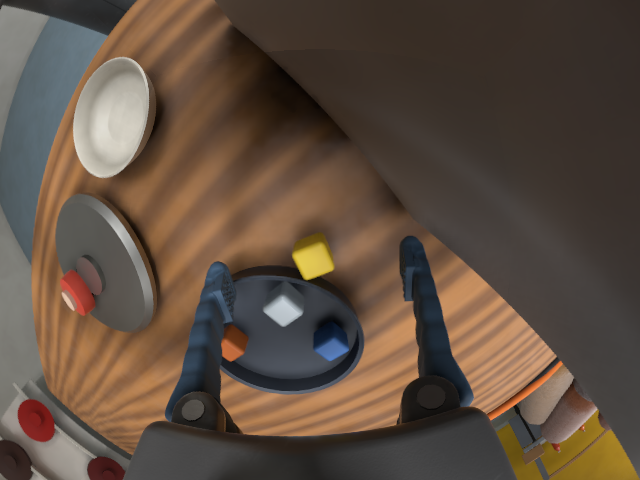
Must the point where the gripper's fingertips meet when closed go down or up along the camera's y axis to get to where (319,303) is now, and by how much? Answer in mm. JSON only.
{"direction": "down", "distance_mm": 42}

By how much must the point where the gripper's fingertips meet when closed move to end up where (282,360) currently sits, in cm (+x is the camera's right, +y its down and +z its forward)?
(-4.1, 12.4, 8.9)

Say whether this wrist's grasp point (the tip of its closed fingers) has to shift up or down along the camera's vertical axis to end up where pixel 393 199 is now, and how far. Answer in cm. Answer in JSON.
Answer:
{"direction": "up", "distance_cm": 5.5}

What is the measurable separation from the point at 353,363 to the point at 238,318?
0.438 ft

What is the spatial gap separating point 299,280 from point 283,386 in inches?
6.66

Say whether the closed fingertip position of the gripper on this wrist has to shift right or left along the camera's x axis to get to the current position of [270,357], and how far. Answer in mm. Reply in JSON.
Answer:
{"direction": "left", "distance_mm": 55}

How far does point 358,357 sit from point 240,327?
13.2 cm

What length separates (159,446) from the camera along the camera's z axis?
37 millimetres

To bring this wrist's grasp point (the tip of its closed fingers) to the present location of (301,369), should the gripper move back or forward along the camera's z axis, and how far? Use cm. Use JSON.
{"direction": "forward", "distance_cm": 9.6}

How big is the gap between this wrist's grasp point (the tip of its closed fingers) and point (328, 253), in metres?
0.021

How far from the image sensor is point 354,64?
57 millimetres

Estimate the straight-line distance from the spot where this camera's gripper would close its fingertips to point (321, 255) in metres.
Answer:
0.016

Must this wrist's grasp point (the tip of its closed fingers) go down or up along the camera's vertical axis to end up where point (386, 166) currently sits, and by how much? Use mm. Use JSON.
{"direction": "up", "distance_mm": 65}

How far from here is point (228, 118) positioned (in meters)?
0.173

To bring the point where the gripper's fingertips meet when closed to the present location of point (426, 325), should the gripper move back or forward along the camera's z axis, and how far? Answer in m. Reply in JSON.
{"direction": "back", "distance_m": 0.085}

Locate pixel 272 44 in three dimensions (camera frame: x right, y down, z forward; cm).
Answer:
(-2.8, -11.5, 10.9)

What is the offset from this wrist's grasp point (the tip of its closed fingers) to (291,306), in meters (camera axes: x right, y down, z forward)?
(-0.020, 0.036, 0.025)

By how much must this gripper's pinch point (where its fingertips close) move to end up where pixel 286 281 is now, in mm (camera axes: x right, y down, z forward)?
(-27, 18, 45)

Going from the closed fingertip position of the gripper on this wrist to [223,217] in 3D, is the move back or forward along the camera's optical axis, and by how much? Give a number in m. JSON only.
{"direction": "forward", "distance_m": 0.029}

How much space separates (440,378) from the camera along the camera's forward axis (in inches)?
2.43
